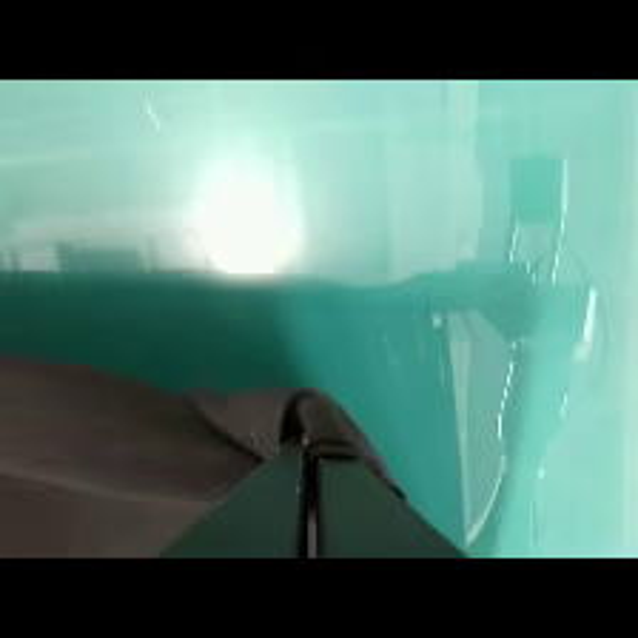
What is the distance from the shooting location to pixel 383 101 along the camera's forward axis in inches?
10.71

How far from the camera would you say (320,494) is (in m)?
0.130

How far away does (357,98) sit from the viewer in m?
0.274

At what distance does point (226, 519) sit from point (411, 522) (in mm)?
32

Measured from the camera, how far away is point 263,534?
110 millimetres

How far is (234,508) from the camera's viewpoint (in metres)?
0.120

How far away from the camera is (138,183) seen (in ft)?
1.000

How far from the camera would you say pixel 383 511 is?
0.385ft

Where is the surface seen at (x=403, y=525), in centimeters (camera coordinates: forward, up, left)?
(11.2, -2.9, -2.2)

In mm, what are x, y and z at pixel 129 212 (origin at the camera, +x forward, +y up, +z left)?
(309, 67, 70)

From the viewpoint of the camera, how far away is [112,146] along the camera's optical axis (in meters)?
0.304

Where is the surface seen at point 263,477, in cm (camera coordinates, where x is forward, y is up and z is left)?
(13.4, -2.5, 0.3)

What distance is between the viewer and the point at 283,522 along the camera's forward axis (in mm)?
115
